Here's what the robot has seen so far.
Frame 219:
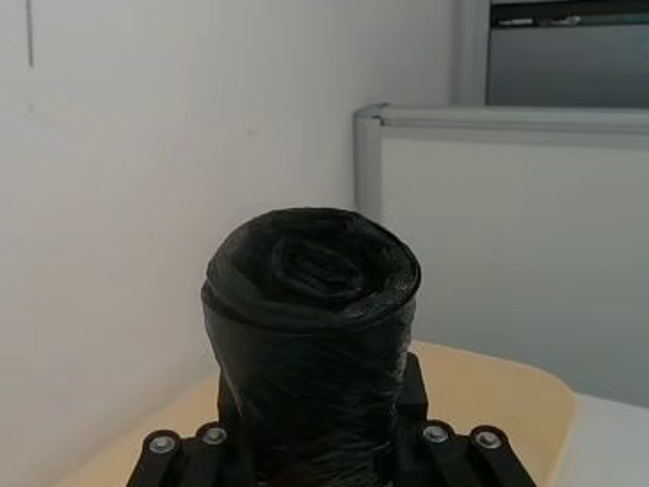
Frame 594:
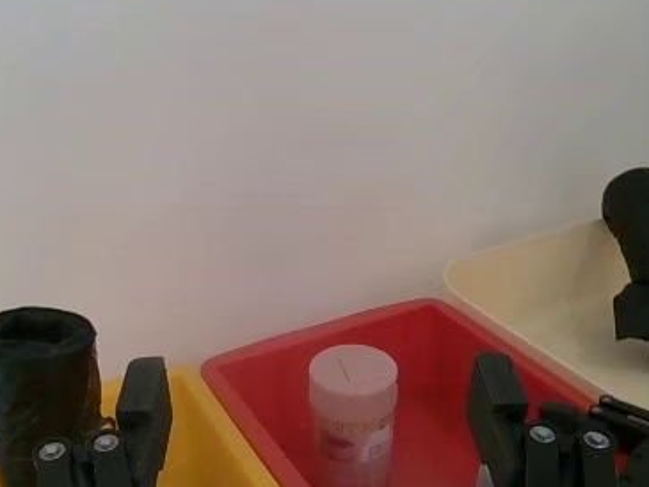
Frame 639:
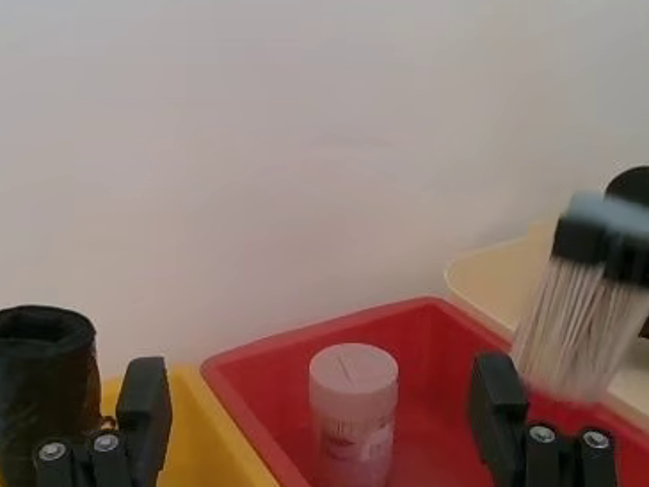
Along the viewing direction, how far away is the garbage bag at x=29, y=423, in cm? Roughly 26.6 cm.
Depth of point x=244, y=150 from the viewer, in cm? Its depth is about 48.6 cm.
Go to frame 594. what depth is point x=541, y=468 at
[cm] Approximately 14.3 cm.
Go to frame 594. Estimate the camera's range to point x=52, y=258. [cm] Close to 44.0 cm.
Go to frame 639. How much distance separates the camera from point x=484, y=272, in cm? I'd estimate 59.0 cm.
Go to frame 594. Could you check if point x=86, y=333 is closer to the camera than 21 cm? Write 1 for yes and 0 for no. 0
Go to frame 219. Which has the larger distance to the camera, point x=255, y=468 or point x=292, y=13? Point x=292, y=13 is deeper.
